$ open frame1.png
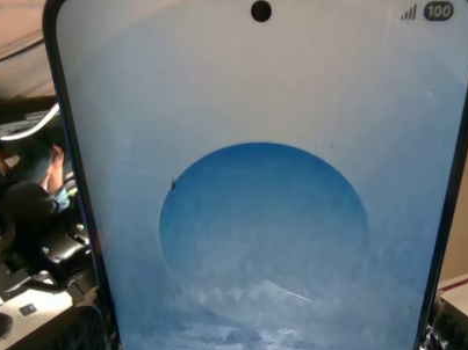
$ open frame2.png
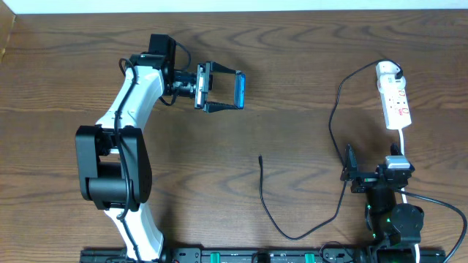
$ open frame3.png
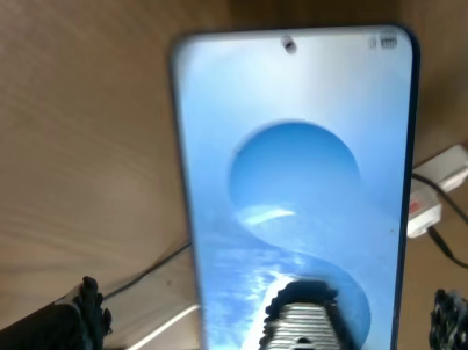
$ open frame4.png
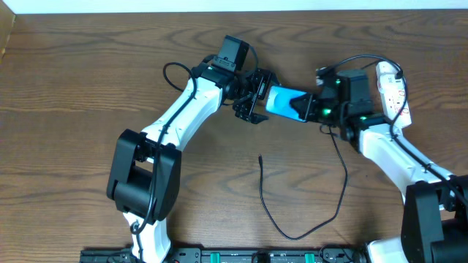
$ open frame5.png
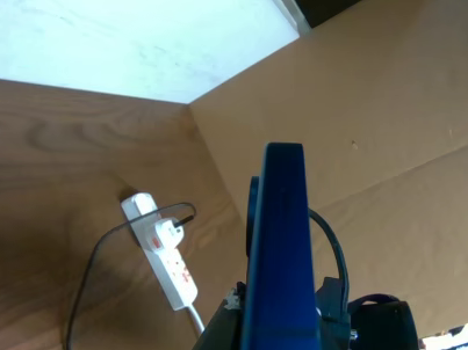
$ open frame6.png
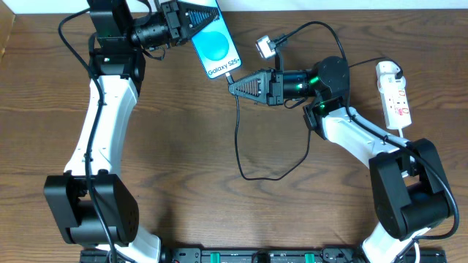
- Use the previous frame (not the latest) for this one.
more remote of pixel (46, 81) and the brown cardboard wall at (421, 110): the brown cardboard wall at (421, 110)
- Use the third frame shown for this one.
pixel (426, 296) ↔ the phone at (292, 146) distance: 74.4 centimetres
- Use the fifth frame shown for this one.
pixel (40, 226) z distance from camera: 50.0 centimetres
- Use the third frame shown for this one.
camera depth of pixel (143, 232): 28.6 centimetres
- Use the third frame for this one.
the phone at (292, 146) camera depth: 12.3 centimetres
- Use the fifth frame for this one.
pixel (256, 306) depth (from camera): 6.7 centimetres
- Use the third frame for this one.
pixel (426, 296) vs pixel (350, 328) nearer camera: pixel (350, 328)
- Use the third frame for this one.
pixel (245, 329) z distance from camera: 15.0 centimetres
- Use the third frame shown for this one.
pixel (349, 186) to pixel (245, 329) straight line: 7.2 centimetres
